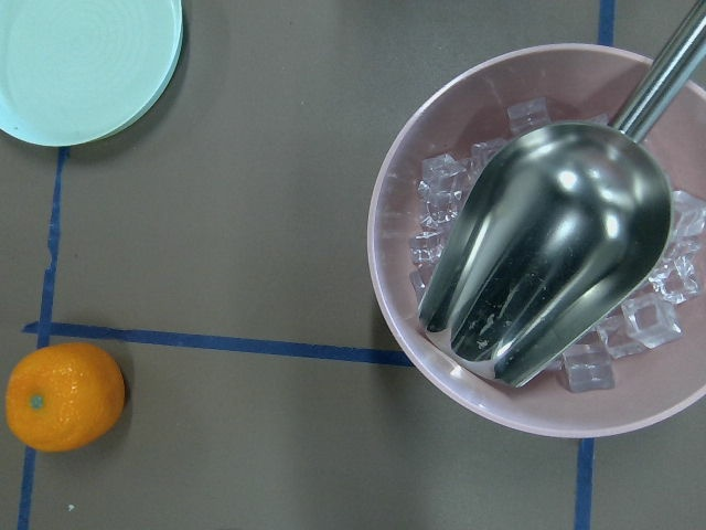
The camera's distance to the surface at column 466, row 51 is greater than its distance to the surface at column 500, row 377 by 8.1 centimetres.
Of the two, the surface at column 188, row 39 and the surface at column 609, row 240, the one nearest the camera is the surface at column 609, row 240.
The surface at column 683, row 499 is at a depth of 33.0 centimetres.
